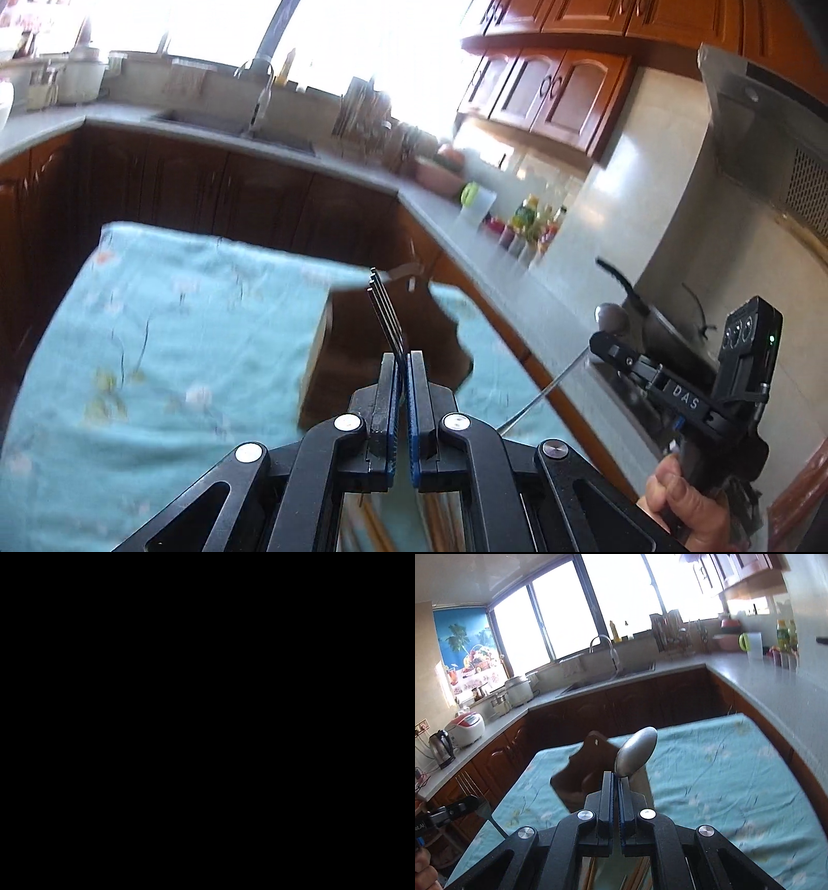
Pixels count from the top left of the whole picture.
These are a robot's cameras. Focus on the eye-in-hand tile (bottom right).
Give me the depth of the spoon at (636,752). 0.4 feet.
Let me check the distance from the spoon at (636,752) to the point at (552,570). 7.9 feet.
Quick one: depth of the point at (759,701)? 1.6 feet.
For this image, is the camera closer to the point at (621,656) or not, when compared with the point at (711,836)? No.
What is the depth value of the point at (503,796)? 3.5 feet.
